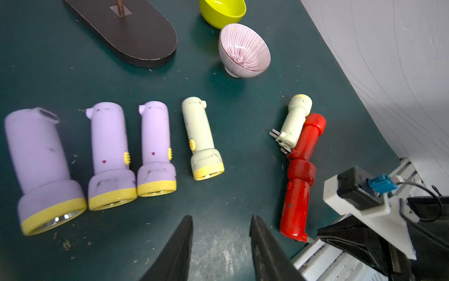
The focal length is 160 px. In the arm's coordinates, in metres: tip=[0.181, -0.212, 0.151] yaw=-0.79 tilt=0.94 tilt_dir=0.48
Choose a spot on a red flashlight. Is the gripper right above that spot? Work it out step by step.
Red flashlight: pixel (301, 169)
Going straight down, the gripper lands at: (183, 216)
Error right in the picture ≈ 0.199 m
Error up in the picture ≈ 0.069 m
Picture right, in the arm's axes = (cos(yaw), sin(yaw)) = (cos(-0.79), sin(-0.79)) = (0.704, -0.710)
Picture up, in the arm's axes = (-sin(yaw), cos(yaw)) = (0.710, 0.704)
Move = error right · picture right + error up · picture up = 0.199 · (0.704, -0.710) + 0.069 · (0.710, 0.704) = (0.189, -0.093) m
Target = tip + move = (0.181, -0.212) + (0.189, -0.093) = (0.370, -0.305) m
Distance to move = √(0.189² + (-0.093)²) = 0.211 m
Lined up (within 0.02 m)? 0.211 ≥ 0.02, so no
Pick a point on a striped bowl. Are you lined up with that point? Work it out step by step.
Striped bowl: pixel (244, 50)
Going straight down, the gripper lands at: (183, 216)
Error right in the picture ≈ 0.101 m
Error up in the picture ≈ 0.312 m
Picture right, in the arm's axes = (cos(yaw), sin(yaw)) = (cos(-0.79), sin(-0.79)) = (0.704, -0.710)
Picture up, in the arm's axes = (-sin(yaw), cos(yaw)) = (0.710, 0.704)
Move = error right · picture right + error up · picture up = 0.101 · (0.704, -0.710) + 0.312 · (0.710, 0.704) = (0.293, 0.148) m
Target = tip + move = (0.181, -0.212) + (0.293, 0.148) = (0.474, -0.064) m
Distance to move = √(0.293² + 0.148²) = 0.328 m
Lined up (within 0.02 m)? 0.328 ≥ 0.02, so no
